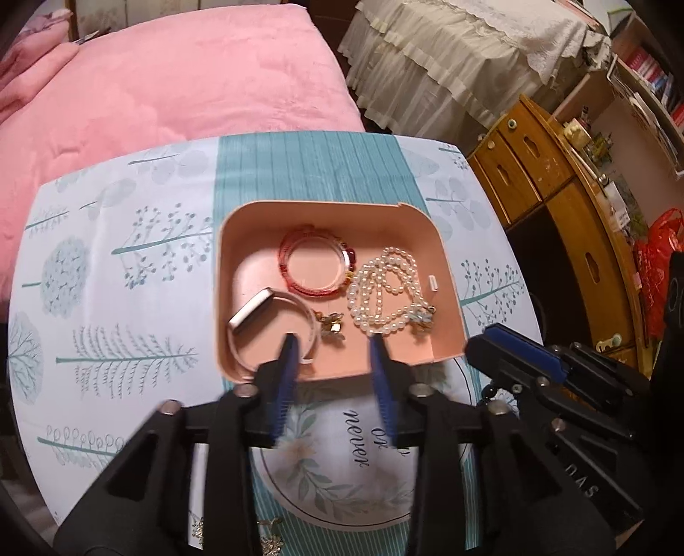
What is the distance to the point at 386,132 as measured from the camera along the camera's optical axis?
1.301 metres

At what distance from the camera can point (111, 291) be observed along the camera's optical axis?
0.557 ft

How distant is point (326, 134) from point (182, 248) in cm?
21.7

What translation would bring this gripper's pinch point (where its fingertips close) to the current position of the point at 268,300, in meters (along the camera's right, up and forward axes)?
(-0.047, 0.013, 0.053)

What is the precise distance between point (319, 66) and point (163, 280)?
0.737 meters

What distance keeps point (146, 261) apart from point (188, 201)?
0.071m

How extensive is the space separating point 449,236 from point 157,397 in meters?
0.331

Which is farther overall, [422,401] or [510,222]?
[510,222]

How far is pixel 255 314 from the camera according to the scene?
0.181 metres

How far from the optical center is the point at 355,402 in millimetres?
190

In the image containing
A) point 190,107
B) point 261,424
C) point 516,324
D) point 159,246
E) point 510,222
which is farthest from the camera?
point 510,222

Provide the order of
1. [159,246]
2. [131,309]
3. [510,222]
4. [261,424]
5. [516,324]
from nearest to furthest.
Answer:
[261,424] → [131,309] → [159,246] → [516,324] → [510,222]

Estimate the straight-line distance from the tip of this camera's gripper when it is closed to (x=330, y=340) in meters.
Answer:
0.076

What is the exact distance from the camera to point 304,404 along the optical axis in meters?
0.181

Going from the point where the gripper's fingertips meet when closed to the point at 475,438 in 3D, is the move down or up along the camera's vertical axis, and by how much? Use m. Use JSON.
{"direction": "down", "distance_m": 0.020}

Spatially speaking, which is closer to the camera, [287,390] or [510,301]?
[287,390]

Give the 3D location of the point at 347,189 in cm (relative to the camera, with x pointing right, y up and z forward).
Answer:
(1.3, 8.5, 27.0)

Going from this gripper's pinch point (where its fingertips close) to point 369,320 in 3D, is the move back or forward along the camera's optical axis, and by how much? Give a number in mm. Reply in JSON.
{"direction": "forward", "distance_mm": 85}

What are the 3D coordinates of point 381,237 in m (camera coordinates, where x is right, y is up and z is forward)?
(0.043, 0.030, 0.247)

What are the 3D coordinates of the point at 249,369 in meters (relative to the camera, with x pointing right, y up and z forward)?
(-0.061, -0.071, 0.171)

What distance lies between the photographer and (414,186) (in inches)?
11.79

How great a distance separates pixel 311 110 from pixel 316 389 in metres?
0.541

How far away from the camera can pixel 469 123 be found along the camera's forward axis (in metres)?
0.832

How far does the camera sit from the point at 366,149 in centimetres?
30.5

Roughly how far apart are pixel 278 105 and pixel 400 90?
88.5 centimetres

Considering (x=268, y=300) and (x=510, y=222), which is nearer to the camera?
(x=268, y=300)

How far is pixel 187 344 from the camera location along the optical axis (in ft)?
0.575
